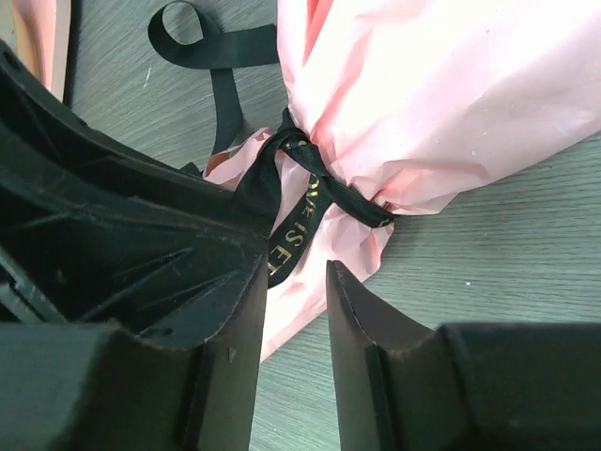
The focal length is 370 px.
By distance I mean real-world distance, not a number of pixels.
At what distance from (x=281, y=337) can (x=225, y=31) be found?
0.221 metres

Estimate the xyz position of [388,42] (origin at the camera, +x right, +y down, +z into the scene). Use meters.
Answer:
(0.031, -0.066, 0.133)

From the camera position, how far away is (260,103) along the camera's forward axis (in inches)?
10.11

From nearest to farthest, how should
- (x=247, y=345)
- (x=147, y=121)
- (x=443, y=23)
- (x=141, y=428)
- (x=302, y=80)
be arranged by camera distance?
(x=141, y=428)
(x=247, y=345)
(x=443, y=23)
(x=302, y=80)
(x=147, y=121)

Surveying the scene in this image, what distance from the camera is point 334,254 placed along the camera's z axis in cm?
17.4

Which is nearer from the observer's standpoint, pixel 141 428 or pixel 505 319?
pixel 141 428

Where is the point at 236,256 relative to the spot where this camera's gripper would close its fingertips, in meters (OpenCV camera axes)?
(-0.026, -0.005, 0.011)

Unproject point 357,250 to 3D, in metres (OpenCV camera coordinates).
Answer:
(0.026, 0.012, 0.176)

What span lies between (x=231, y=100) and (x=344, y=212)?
15.4 cm

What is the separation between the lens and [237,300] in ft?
0.321

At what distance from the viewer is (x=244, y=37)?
257 millimetres

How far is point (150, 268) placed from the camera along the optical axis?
14.2 cm

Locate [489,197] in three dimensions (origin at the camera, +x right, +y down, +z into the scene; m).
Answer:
(0.086, -0.012, 0.167)

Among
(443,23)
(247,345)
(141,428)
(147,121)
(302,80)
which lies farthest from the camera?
(147,121)

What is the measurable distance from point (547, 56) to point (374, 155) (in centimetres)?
6.3

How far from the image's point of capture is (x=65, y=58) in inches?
17.65

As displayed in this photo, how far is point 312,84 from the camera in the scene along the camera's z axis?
6.26 inches

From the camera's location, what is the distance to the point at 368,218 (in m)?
0.171

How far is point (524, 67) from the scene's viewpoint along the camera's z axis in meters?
0.108

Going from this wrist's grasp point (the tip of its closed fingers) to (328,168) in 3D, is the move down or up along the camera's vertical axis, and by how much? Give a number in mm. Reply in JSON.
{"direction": "up", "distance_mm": 44}

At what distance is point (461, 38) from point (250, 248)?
11.2 cm

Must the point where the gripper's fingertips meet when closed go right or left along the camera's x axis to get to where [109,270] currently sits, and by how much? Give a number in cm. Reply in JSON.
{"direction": "left", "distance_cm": 6.8}

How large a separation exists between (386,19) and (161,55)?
25.2 cm

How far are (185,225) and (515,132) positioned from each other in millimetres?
118

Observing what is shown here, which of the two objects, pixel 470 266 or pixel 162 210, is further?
pixel 470 266

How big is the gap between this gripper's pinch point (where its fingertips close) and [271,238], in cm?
4.4
